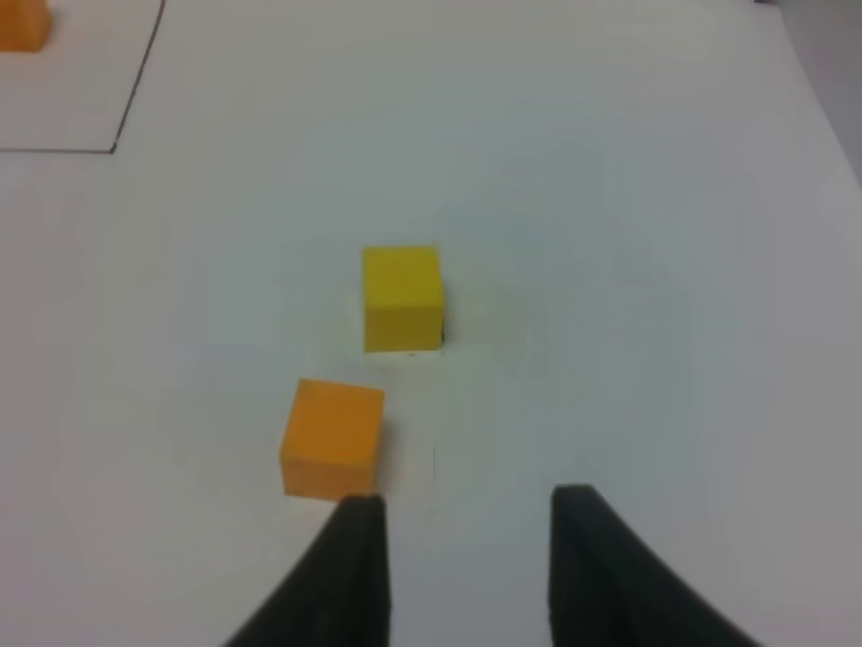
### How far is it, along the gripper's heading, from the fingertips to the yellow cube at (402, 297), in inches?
~11.0 inches.

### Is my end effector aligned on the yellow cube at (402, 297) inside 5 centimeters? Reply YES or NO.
NO.

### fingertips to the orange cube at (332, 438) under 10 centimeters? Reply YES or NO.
NO.

